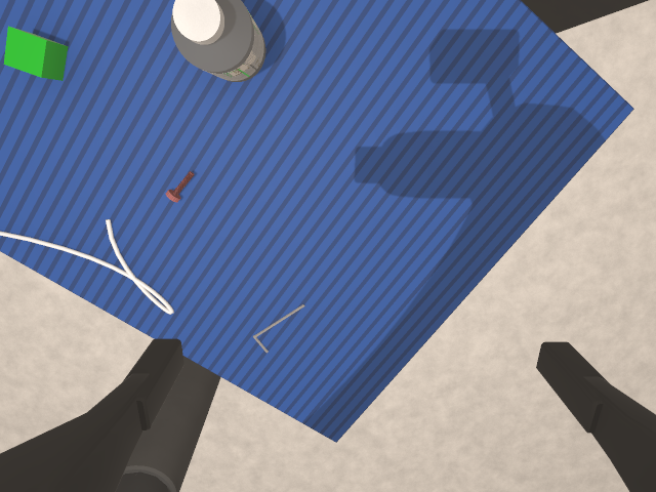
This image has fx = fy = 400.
the bolt near (179, 188) side-to-side offset from the gripper axis (inches; count right as positive): -6.2
the hex key near (273, 325) side relative to gripper (left/right): left
vertical aim offset for the block near (35, 54), gripper frame (inches; positive means down): -4.0
the bottle near (218, 38) approach depth from the fingertips (inches): 8.5
Euclidean distance to the spot at pixel (113, 208) from fingertips (inches): 15.6
fingertips to the block near (35, 54) along approach axis (inches): 11.5
TCP move to the spot at pixel (315, 95) (L/R, U/D, F/B) (inches; positive means right and down and forward): [-0.8, -2.7, 13.0]
